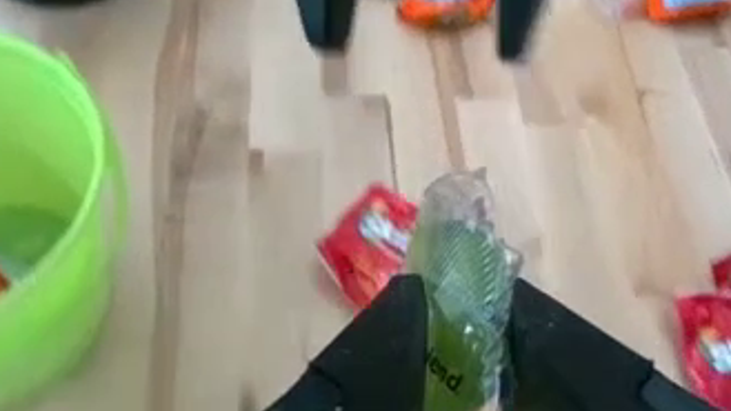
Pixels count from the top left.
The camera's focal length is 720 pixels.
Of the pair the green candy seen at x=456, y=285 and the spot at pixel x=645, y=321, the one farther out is the spot at pixel x=645, y=321.
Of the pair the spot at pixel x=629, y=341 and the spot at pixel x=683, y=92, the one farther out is the spot at pixel x=683, y=92.
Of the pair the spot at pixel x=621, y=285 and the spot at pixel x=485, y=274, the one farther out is the spot at pixel x=621, y=285.
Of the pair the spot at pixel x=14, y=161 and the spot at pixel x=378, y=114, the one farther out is the spot at pixel x=378, y=114.
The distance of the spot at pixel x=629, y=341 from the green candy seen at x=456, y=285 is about 32.8 cm.
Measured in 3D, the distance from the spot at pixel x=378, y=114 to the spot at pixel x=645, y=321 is 20.1 cm.
